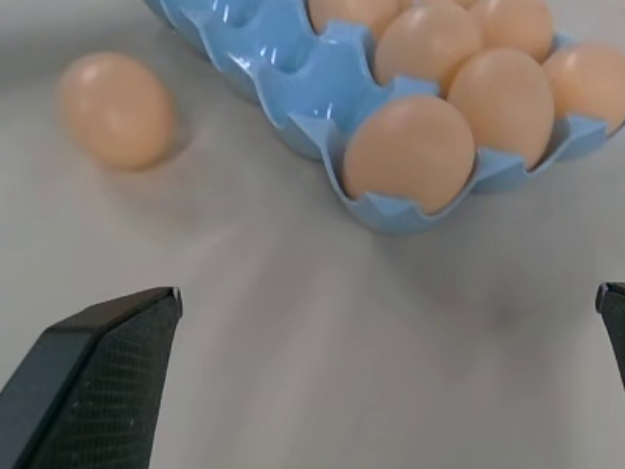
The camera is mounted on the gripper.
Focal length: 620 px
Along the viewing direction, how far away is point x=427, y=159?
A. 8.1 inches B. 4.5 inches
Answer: A
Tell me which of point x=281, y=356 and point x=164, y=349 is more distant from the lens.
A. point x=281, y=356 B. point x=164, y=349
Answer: A
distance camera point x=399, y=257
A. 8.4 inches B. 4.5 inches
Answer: A
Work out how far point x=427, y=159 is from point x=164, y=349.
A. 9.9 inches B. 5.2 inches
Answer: B
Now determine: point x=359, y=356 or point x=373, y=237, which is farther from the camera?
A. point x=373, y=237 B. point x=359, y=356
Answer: A
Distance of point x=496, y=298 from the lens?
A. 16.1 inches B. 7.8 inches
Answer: B
